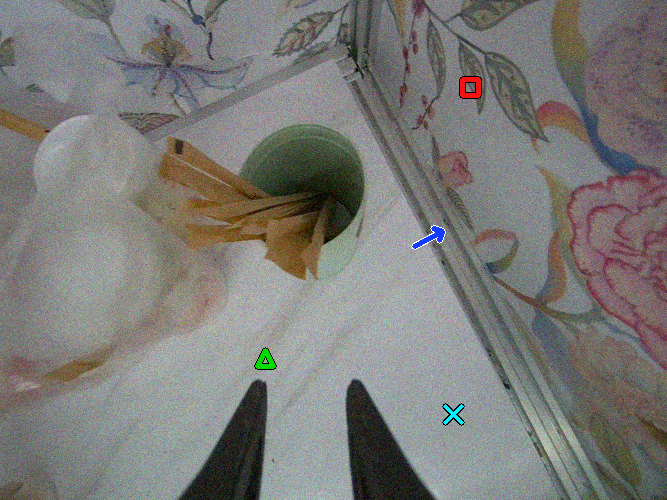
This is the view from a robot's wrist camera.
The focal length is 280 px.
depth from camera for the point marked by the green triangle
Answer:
The point marked by the green triangle sits about 0.337 meters away.
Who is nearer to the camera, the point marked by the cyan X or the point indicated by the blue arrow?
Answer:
It's the point marked by the cyan X.
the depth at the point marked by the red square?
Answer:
Around 0.299 meters.
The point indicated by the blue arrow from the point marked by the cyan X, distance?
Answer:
roughly 0.208 meters
